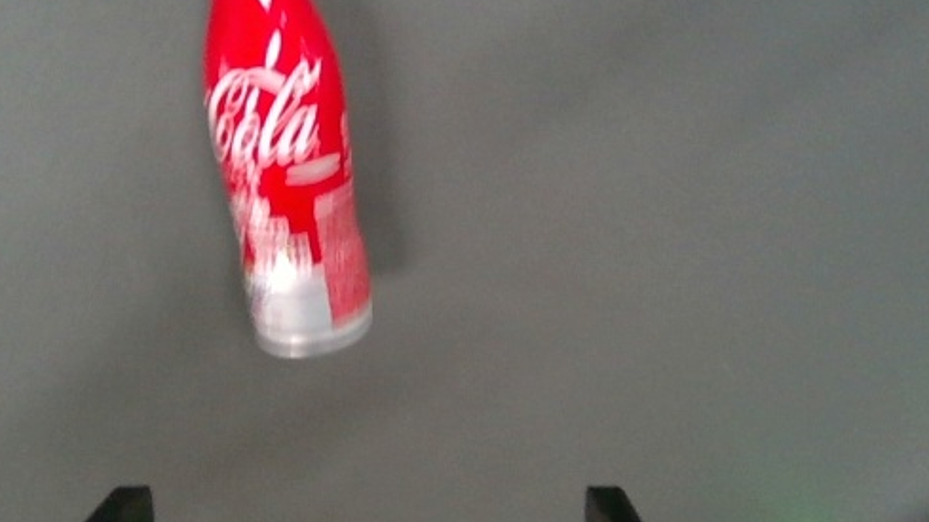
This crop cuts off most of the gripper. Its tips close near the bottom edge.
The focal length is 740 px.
end effector aim correction toward the bottle:
3.9 cm left, 9.5 cm up
viewer distance to the bottle:
26.3 cm
